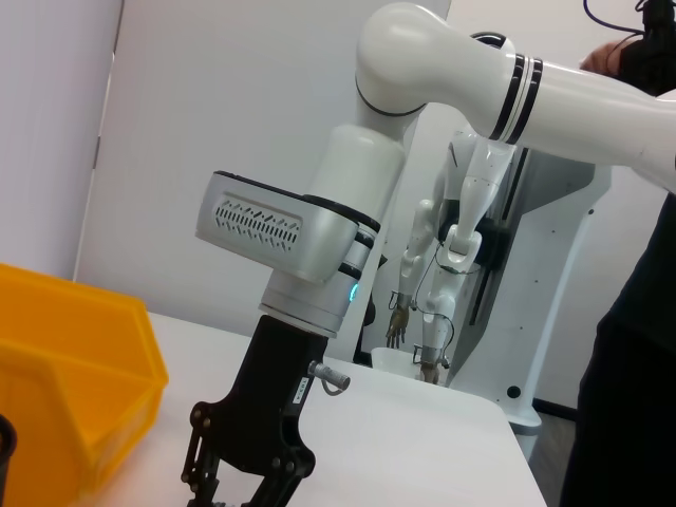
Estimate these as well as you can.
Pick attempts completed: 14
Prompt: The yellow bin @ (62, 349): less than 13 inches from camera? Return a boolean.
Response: False

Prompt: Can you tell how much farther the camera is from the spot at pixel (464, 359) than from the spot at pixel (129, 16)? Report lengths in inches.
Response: ~52.9 inches

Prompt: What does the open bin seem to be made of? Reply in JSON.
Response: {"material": "plastic"}

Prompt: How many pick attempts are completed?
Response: 14 pick attempts have been completed.

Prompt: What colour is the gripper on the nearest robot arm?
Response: The gripper is black.

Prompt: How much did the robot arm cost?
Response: Can't tell from the photo.

